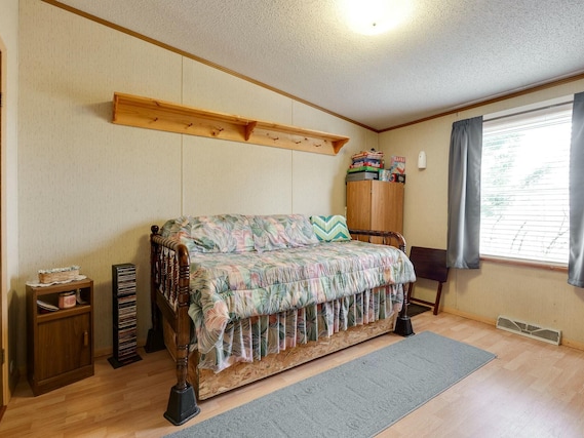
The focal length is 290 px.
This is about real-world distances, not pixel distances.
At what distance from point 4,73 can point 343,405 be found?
265 centimetres

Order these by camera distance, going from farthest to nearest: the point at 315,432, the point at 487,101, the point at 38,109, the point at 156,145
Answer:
1. the point at 487,101
2. the point at 156,145
3. the point at 38,109
4. the point at 315,432

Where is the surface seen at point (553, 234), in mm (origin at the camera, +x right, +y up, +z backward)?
(2362, -139, -2711)

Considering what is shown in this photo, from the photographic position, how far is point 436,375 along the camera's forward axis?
200 centimetres

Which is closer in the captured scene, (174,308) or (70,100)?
(174,308)

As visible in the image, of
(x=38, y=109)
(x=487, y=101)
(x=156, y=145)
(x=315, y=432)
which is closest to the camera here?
(x=315, y=432)

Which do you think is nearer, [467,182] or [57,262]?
[57,262]

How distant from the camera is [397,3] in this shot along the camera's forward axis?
1.76 m

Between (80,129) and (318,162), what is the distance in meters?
2.38

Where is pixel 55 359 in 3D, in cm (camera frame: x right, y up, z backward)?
(-142, -85, -166)

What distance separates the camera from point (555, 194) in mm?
2683

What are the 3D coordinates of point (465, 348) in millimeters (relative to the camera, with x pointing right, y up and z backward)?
(1431, -1071, -2446)

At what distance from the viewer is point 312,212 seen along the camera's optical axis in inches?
136

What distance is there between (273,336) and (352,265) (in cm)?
80

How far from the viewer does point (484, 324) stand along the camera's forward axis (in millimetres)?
3061

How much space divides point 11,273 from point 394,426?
7.85 ft

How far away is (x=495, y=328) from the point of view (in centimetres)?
295

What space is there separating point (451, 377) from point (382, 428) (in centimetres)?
78

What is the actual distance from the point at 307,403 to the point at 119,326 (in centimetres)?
141

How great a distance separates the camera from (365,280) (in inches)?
89.0

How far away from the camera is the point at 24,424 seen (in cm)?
138

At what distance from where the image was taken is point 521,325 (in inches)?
111

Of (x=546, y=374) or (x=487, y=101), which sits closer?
(x=546, y=374)
